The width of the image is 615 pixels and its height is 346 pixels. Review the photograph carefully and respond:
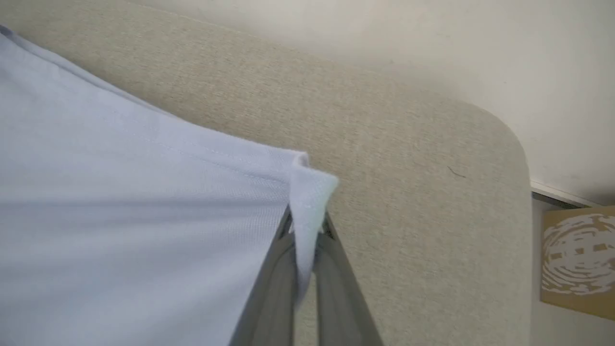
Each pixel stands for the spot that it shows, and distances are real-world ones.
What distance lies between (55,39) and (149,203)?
19.5cm

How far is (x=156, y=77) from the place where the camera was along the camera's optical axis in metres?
0.207

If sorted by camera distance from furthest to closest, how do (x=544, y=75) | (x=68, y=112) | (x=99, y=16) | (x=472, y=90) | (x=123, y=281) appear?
1. (x=472, y=90)
2. (x=544, y=75)
3. (x=99, y=16)
4. (x=68, y=112)
5. (x=123, y=281)

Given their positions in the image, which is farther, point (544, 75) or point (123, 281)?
point (544, 75)

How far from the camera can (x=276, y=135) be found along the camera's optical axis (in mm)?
209

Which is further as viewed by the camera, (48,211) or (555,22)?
(555,22)

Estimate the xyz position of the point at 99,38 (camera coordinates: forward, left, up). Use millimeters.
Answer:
(212, 198, 144)

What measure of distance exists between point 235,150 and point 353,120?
118mm

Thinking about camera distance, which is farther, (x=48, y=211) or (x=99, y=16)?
(x=99, y=16)

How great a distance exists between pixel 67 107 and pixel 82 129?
1.05 inches

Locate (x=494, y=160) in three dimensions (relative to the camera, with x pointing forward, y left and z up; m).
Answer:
(0.255, -0.205, 0.033)

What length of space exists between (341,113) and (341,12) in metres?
0.168

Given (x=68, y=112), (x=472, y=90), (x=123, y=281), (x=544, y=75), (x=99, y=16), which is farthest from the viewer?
(x=472, y=90)

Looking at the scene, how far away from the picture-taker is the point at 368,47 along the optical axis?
337 millimetres

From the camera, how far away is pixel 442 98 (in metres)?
0.271

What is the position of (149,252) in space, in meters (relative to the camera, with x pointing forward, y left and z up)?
(0.166, 0.114, -0.045)

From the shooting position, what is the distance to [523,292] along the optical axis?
230mm

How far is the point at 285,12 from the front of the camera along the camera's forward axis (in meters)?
0.317

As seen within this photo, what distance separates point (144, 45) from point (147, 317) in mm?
237

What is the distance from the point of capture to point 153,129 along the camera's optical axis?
18.5cm

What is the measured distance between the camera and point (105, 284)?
0.160 m

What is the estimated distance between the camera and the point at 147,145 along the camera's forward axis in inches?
7.29

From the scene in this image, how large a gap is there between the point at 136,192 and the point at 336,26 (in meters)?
0.316
